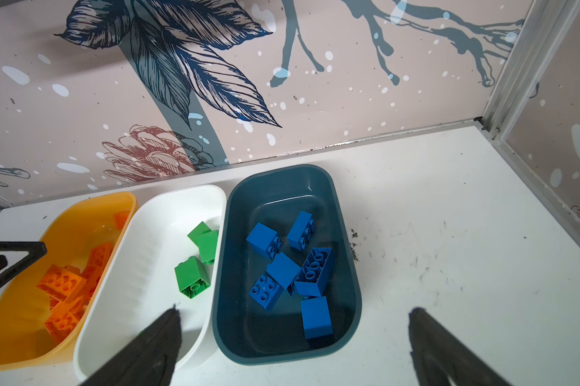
Question: How far do the fingertips need to slide left or right to match up with the dark teal-blue rounded plastic tub seen at (258, 336)? [cm] Round it.
Answer: 4 cm left

Question: Is 40 cm more than the distance from the fingertips to the green lego seen at (192, 280)? Answer yes or no.
Answer: Yes

Question: Going 41 cm along the direction the fingers point: short of the white rounded plastic tub seen at (138, 292) still? Answer yes or no.
Answer: No

Question: How far from the tips of my gripper is the blue lego seen at (315, 312)? [cm] Round it.
Answer: 19 cm

